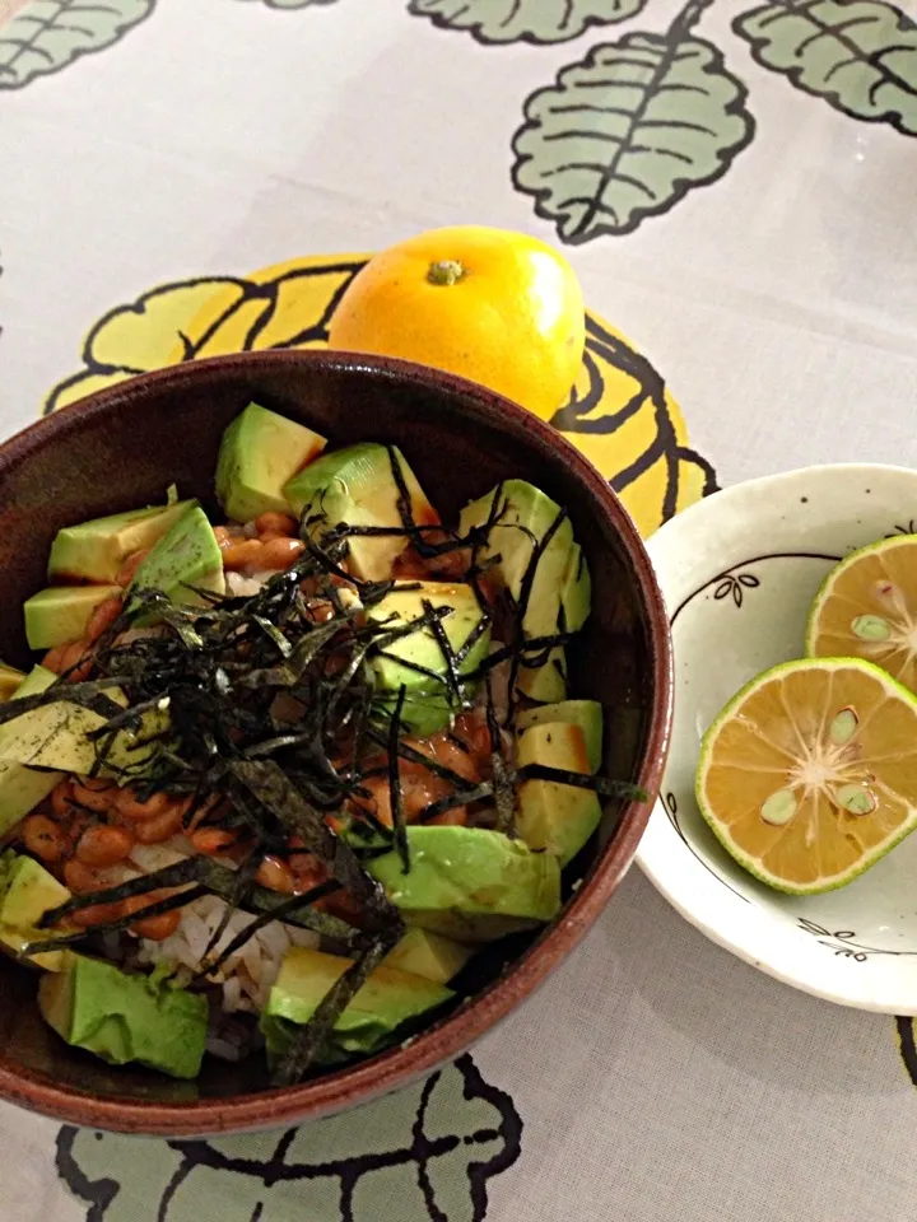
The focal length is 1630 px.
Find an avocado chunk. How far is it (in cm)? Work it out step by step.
Pixel: (469, 884)
Opposite edges: (367, 868), (558, 894)
Apparent span = sqrt((558 - 367)^2 + (894 - 868)^2) = 193 px
Physical span: about 3.8 cm
Depth = focal length * physical span / apparent span = 1630 * 3.8 / 193 = 32.1 cm
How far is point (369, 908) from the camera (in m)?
0.321
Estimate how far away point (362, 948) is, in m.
0.321
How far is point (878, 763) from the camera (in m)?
0.368
